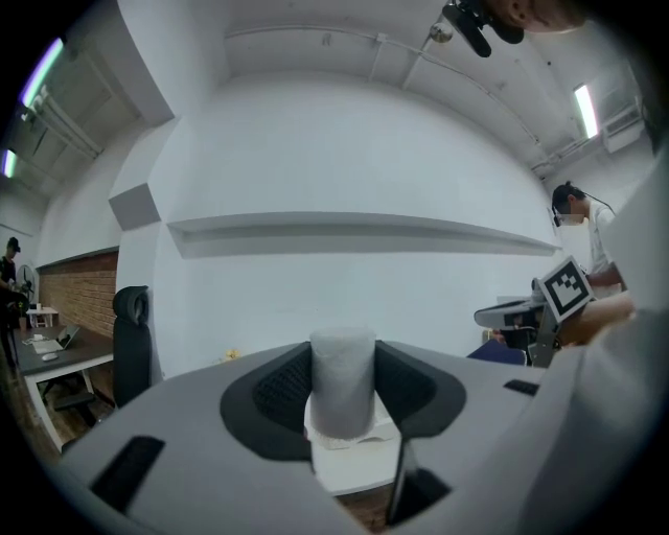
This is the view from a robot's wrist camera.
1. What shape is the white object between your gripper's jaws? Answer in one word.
Cylinder
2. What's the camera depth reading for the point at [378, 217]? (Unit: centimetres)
approx. 74.8 cm
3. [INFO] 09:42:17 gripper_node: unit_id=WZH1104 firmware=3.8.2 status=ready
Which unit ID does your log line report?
Unit ID WZH1104
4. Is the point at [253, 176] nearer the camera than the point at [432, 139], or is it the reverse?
the point at [253, 176]
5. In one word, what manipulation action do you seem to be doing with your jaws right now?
Grasping
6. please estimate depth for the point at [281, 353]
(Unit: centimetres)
approx. 8.9 cm
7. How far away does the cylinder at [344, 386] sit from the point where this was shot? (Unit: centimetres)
approx. 9.4 cm
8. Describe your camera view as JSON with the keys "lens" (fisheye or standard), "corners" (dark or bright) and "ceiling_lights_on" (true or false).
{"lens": "fisheye", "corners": "dark", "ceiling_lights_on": true}
